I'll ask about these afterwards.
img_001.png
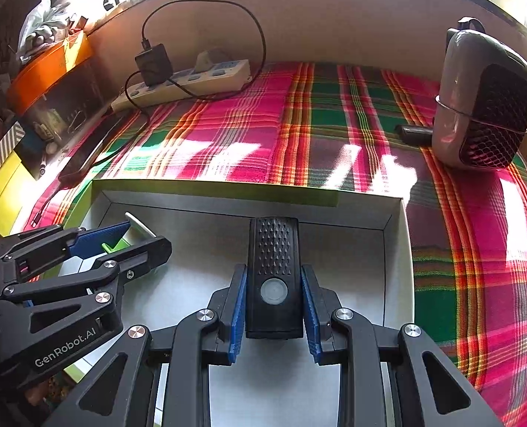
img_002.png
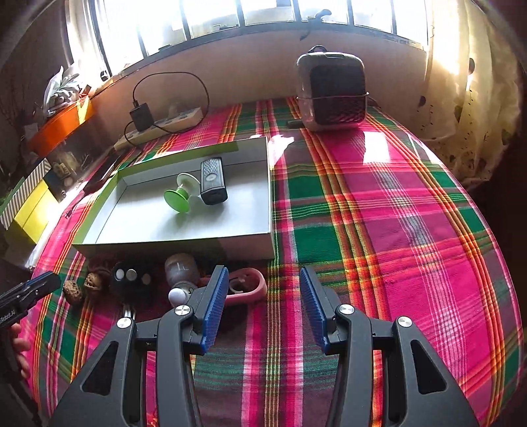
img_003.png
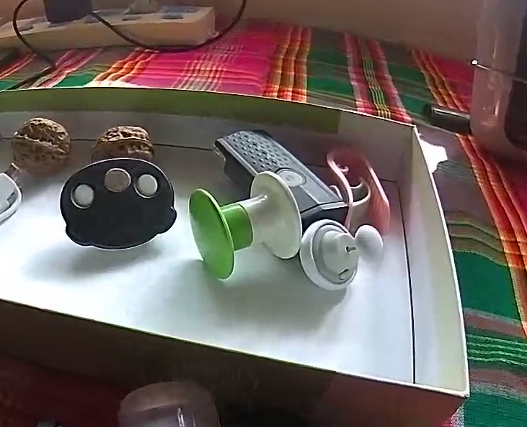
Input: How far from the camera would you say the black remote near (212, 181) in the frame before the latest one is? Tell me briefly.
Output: Close to 8.2 in.
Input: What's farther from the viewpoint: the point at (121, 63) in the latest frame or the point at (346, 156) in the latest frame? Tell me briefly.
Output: The point at (121, 63) in the latest frame is deeper.
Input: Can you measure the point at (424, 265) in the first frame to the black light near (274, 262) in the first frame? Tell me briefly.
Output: Approximately 3.9 in.
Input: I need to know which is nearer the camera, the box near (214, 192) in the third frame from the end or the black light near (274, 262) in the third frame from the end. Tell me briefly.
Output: The black light sits closer.
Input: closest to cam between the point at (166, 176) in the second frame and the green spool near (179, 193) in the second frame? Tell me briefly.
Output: Going with the green spool near (179, 193) in the second frame.
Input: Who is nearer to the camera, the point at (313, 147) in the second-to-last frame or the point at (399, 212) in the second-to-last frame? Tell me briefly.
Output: The closer one is the point at (399, 212) in the second-to-last frame.
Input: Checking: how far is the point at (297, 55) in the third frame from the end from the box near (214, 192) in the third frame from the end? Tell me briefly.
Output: It comes to 12.9 in.
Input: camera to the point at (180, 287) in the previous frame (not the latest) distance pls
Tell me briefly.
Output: 5.4 in, roughly.
